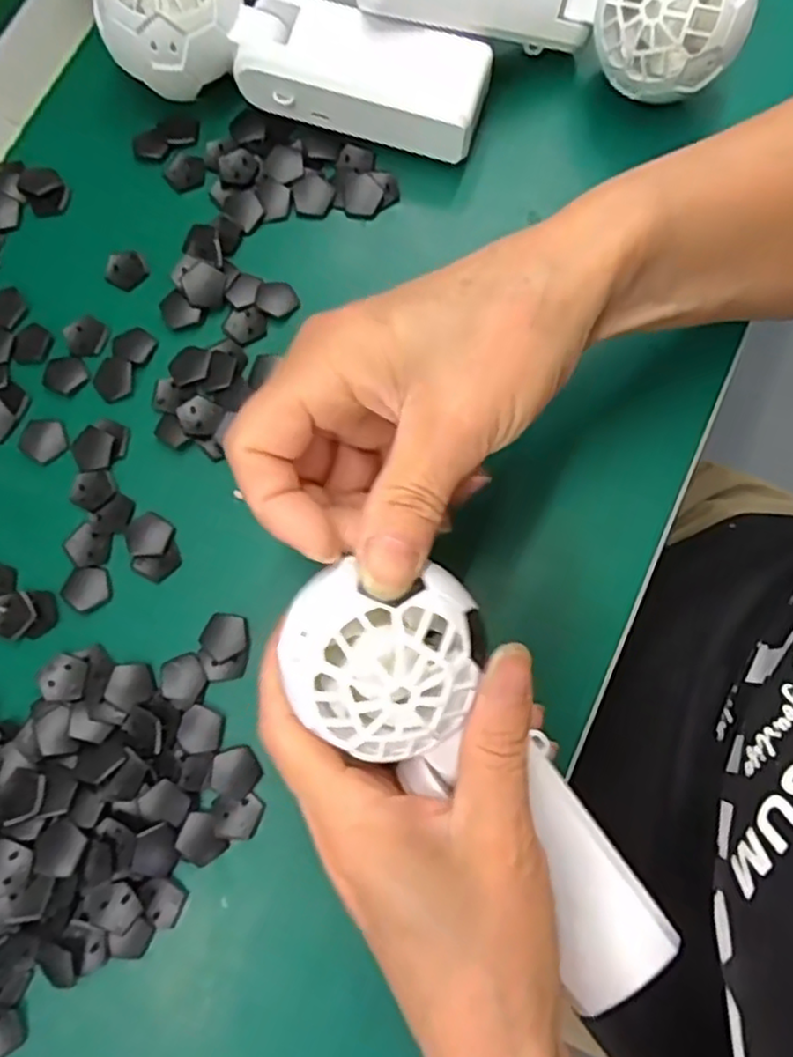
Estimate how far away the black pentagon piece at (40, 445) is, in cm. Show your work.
Endpoints: (18, 442), (68, 442)
Real size ≈ 2.1 cm
Size in the image = 68 - 18 = 50 px
Focal length ≈ 700 px
Distance from the camera = focal length × real size / size in the image = 700 × 2.1 / 50 = 29.4 cm
